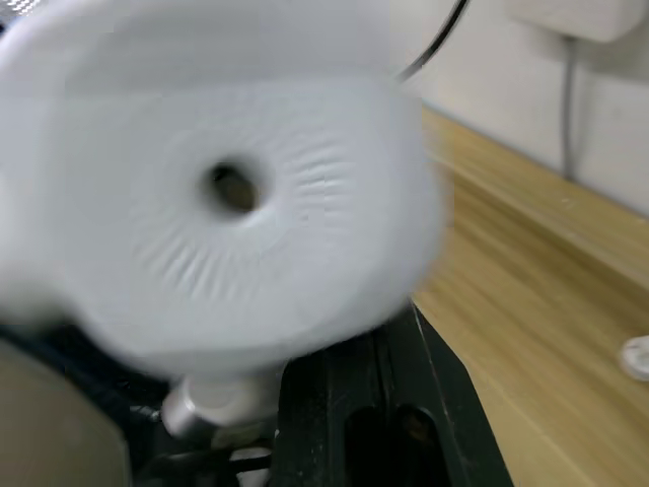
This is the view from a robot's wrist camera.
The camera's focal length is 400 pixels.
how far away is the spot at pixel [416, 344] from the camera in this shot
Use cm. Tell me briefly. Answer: Close to 6.7 centimeters.
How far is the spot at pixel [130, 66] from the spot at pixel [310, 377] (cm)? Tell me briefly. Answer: roughly 5.2 centimeters
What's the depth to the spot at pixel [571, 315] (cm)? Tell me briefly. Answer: The depth is 31.6 centimeters.
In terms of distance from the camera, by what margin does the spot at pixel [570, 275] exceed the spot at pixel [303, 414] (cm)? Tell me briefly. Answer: The gap is 27.6 centimeters.
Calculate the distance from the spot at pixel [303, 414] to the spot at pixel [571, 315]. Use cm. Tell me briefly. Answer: ~33.0 centimeters
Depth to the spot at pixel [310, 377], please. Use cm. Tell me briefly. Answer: About 6.3 centimeters from the camera.
